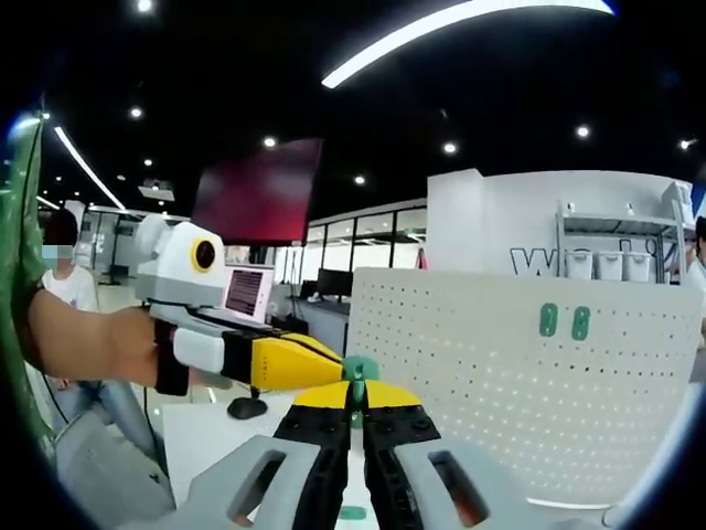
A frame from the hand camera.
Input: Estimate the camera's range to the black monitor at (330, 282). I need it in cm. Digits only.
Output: 297.8
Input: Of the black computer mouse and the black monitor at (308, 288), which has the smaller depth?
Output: black computer mouse
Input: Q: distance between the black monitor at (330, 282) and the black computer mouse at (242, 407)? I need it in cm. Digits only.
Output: 256.9
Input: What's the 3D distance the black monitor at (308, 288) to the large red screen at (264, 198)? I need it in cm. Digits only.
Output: 241.0
